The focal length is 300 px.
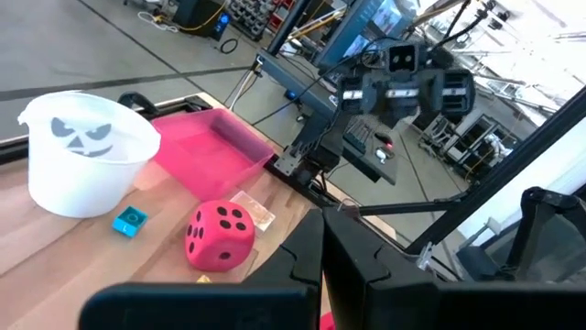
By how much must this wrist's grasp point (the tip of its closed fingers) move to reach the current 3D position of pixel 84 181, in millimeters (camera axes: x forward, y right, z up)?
(243, -263, 2)

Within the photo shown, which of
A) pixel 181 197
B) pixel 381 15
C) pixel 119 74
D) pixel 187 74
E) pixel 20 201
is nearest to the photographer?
pixel 20 201

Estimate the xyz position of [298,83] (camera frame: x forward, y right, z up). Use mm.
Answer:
(1186, 10, 336)

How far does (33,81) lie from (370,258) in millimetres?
2556

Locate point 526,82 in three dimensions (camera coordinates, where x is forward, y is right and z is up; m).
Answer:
(4.443, 3.493, 1.301)

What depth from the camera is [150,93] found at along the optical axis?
2560mm

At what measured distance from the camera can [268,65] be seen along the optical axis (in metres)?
1.22

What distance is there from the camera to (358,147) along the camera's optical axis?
1.21 meters

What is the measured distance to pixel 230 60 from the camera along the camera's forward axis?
15.179ft

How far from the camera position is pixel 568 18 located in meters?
4.03

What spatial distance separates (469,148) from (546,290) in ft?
18.36

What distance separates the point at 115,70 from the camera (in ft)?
8.30

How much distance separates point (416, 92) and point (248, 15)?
5615mm

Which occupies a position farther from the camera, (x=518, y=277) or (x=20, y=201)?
(x=518, y=277)

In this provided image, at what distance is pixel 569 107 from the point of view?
597 mm

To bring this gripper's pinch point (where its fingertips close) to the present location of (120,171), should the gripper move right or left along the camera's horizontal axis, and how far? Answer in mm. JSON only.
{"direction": "left", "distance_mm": 227}

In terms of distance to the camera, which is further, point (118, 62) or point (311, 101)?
point (118, 62)

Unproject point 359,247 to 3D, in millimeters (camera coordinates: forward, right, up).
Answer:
(73, 16, -20)

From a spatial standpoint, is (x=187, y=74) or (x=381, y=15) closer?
(x=381, y=15)

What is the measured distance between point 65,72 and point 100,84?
0.22 m

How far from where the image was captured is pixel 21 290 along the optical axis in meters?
0.30

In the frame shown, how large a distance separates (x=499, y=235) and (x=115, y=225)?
2777mm

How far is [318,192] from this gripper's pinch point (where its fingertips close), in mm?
713

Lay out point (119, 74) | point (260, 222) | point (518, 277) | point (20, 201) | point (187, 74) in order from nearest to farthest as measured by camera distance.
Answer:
point (20, 201), point (260, 222), point (518, 277), point (119, 74), point (187, 74)

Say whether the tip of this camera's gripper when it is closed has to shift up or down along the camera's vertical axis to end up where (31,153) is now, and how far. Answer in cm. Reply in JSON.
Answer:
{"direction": "up", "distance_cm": 3.6}

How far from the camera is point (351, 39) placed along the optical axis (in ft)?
3.51

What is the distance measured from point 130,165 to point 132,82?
258.9 centimetres
